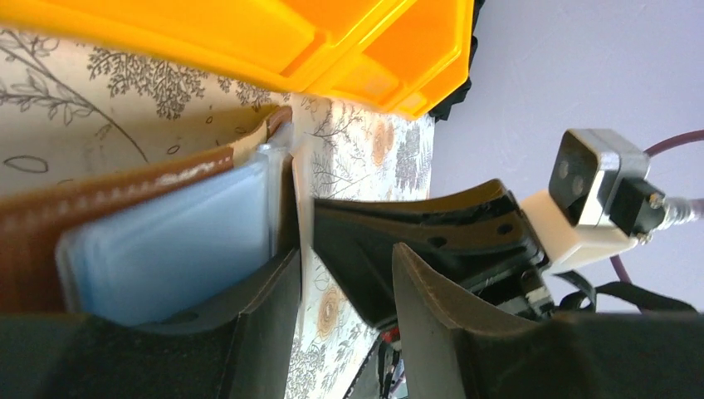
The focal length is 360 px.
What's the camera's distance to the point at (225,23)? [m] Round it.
about 0.09 m
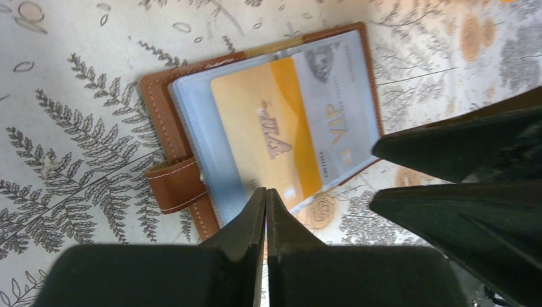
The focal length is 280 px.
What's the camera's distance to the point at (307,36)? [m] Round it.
about 0.18 m
